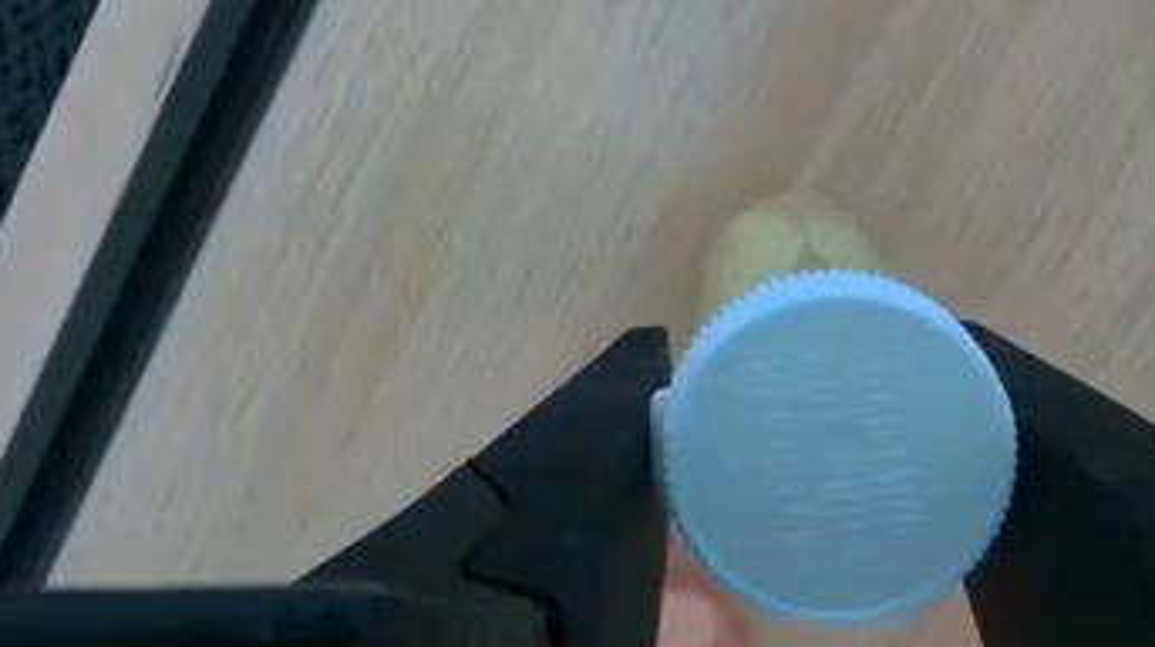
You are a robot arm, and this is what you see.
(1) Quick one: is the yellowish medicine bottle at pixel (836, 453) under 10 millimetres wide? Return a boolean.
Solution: false
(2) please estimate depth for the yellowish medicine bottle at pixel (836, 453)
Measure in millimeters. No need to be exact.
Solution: about 76 millimetres
